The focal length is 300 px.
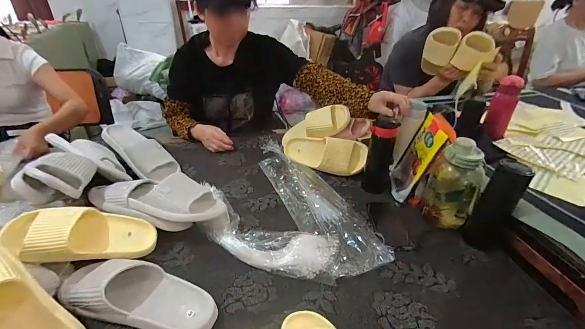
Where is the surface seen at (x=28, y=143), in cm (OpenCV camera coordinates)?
(-80.8, -6.6, 91.6)

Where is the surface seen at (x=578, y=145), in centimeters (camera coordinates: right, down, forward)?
(88.2, -5.8, 92.3)

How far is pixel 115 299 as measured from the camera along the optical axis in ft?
1.697

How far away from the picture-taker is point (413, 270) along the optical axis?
24.46 inches

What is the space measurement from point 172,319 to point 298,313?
21.1 centimetres

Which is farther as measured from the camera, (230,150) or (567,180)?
(230,150)

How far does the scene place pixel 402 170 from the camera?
90.0 centimetres

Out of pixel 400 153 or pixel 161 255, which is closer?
pixel 161 255

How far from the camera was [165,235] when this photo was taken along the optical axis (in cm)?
65.6

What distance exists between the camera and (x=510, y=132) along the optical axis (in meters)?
0.962

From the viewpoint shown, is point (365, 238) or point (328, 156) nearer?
point (365, 238)

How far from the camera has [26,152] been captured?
0.910 meters

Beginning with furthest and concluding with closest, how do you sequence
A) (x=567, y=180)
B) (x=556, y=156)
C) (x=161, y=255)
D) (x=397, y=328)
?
(x=556, y=156) → (x=567, y=180) → (x=161, y=255) → (x=397, y=328)

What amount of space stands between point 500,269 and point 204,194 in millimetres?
666

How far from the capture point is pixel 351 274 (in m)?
0.595

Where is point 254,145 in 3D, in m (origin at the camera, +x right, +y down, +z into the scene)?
(-0.135, -0.067, 1.073)

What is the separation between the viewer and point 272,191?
0.831 m

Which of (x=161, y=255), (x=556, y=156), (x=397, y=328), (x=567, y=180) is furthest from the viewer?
(x=556, y=156)

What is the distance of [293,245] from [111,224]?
0.374 metres

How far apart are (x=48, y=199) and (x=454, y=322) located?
2.751 ft

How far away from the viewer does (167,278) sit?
0.553 metres

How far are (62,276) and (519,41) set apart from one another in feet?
9.184

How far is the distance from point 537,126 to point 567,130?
0.311ft
